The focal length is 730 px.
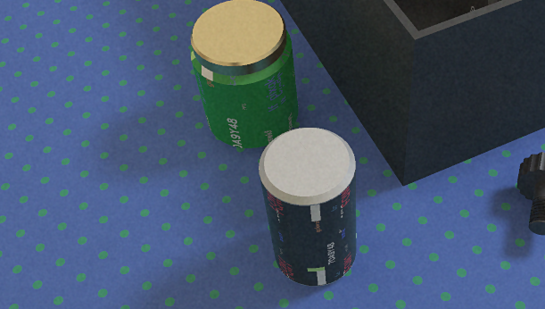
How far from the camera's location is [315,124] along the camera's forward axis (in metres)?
0.671

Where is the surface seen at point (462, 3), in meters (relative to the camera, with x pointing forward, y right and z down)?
(0.723, 0.190, -0.151)

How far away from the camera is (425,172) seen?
61.7cm

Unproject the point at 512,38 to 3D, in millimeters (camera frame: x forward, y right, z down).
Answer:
(528, 175, -85)

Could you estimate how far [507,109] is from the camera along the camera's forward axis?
0.596m

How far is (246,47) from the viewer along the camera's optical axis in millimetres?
586

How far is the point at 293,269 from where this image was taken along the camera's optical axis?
55.3cm

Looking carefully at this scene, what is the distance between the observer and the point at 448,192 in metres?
0.611

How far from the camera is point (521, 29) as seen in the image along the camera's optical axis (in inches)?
20.63

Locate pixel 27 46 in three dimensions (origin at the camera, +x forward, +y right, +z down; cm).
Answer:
(77.3, -25.5, -11.1)

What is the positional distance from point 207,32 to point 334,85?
153 mm

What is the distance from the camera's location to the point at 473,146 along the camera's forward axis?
24.27 inches

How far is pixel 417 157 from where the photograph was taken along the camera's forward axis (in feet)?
1.950
